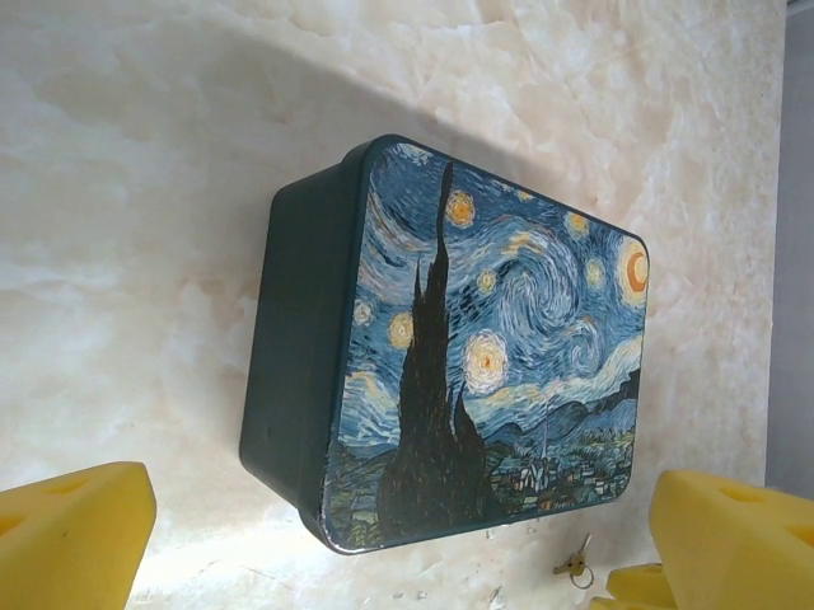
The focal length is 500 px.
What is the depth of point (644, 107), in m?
0.392
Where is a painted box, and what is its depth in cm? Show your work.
Location: (445, 369)
Endpoints: (425, 539), (472, 167)
Apparent span = √((472 − 425)² + (539 − 167)²) = 375 px
Actual span ≈ 12.7 cm
Distance from the camera = focal length × actual span / apparent span = 500 × 12.7 / 375 = 16.9 cm
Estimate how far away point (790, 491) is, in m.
0.612
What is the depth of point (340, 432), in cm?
14.4
